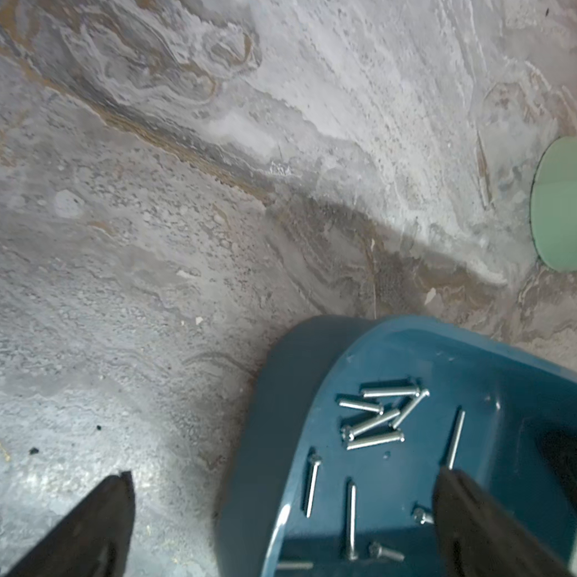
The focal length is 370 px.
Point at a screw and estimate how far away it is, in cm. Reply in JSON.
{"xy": [406, 410], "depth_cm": 23.7}
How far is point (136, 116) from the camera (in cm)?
15.4
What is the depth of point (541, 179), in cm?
28.8
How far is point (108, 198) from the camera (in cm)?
15.2
